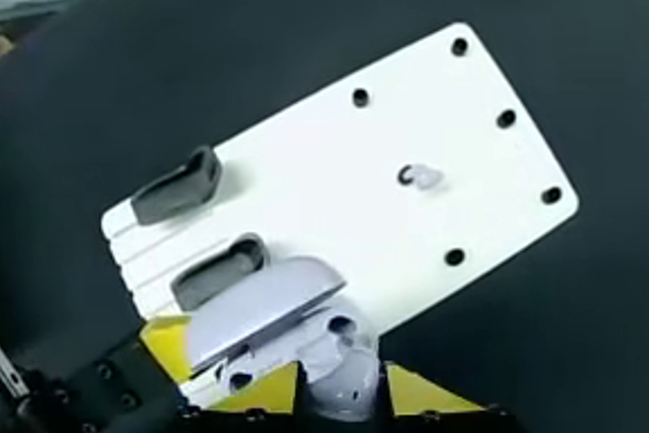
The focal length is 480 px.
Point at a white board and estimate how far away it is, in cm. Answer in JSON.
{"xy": [314, 186], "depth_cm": 30.6}
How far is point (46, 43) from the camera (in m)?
0.339
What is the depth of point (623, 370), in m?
0.289
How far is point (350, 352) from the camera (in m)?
0.113
